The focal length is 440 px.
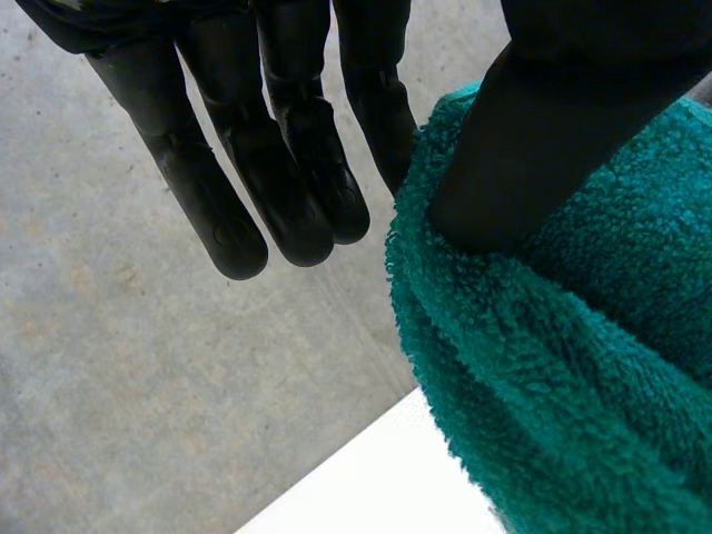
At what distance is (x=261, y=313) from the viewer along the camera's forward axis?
2.262ft

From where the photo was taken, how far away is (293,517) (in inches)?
23.16

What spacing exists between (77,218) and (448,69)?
674 mm

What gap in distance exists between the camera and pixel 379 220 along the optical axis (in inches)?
29.61

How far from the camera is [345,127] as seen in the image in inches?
29.42

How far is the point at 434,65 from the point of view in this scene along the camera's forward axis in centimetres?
80.1

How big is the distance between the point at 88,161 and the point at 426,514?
650mm

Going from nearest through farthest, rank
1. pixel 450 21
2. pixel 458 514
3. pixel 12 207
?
pixel 458 514, pixel 12 207, pixel 450 21

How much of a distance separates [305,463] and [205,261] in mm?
354

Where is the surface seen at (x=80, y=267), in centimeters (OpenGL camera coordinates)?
(-39.9, 0.5, -62.6)

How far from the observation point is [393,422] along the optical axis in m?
0.673

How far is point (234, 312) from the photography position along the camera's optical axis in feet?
2.225

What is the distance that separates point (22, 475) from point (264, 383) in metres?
0.339

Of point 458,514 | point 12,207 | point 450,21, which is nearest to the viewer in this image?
point 458,514

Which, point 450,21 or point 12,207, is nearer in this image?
point 12,207

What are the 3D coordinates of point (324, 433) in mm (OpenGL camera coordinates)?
(-53, -262, -702)

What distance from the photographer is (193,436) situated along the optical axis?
0.650 m

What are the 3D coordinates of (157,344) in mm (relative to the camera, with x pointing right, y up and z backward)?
(-296, -109, -645)

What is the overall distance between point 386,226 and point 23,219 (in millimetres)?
541

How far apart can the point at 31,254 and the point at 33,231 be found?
3.2 centimetres

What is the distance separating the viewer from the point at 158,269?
0.653 metres

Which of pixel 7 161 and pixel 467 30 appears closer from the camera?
pixel 7 161

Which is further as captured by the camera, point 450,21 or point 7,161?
point 450,21
